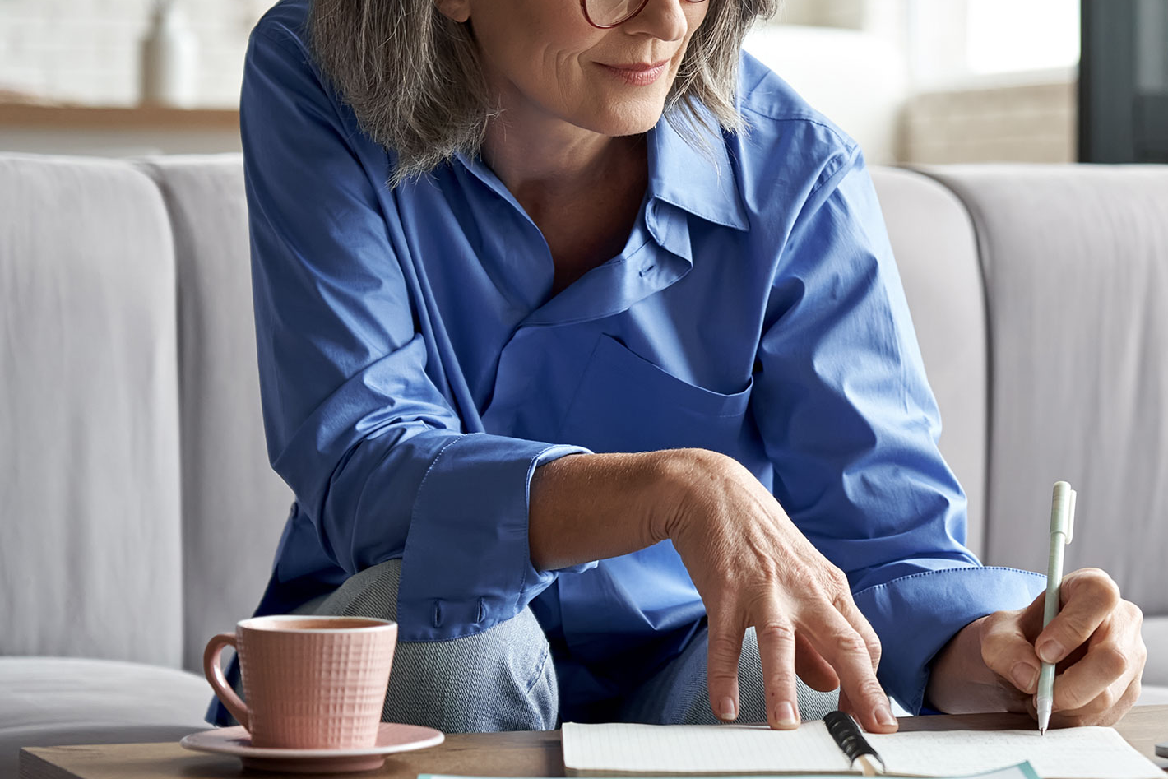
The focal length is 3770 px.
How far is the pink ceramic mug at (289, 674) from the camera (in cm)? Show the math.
Opposite edges: (205, 672), (390, 672)
Physical size ~ 9.6 cm
Apparent size = 390 - 205 = 185 px
Distance = focal length * physical size / apparent size = 3770 * 9.6 / 185 = 195.6 cm
